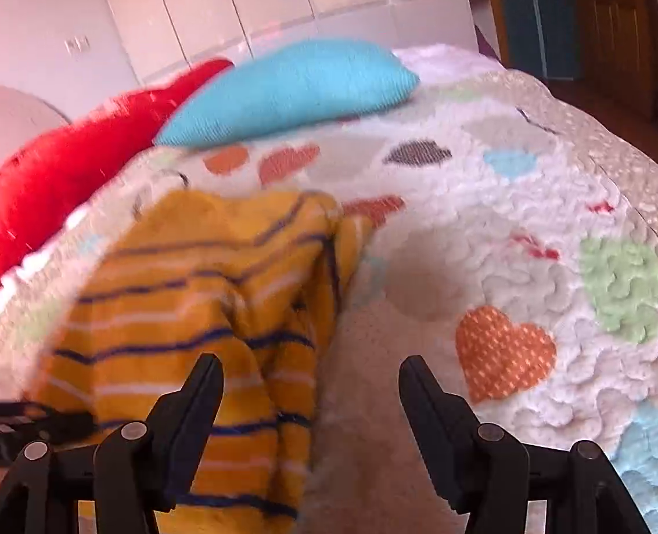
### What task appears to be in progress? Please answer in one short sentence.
The robot appears to be handling or folding a striped garment on a bed.

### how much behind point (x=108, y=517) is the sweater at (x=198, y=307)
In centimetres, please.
by 11.6 centimetres

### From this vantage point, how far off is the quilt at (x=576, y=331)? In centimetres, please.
I'd say 15.9 centimetres.

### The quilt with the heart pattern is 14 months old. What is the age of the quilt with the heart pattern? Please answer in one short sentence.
The quilt is 14 months old.

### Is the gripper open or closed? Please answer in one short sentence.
The gripper is open.

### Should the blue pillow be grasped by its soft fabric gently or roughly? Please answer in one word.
Gently

